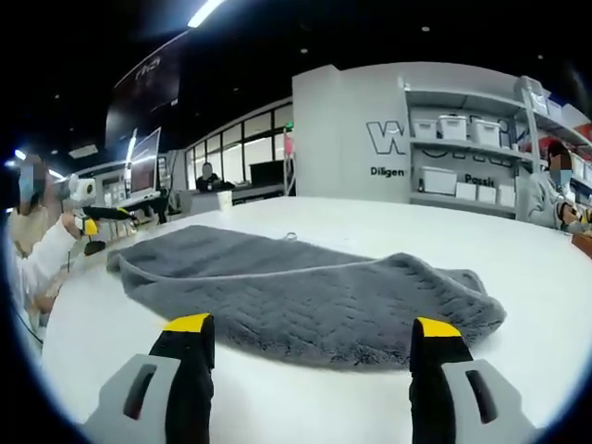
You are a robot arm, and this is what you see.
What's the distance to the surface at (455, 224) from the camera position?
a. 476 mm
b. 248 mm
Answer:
a
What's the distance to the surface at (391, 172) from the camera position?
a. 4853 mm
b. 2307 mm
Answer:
b
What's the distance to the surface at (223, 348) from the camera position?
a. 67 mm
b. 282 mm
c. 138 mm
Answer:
c
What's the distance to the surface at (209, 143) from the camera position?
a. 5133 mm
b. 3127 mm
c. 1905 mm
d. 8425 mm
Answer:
a
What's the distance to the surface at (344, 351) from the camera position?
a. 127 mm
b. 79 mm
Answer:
a
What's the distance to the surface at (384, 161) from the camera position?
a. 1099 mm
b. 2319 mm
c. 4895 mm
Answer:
b
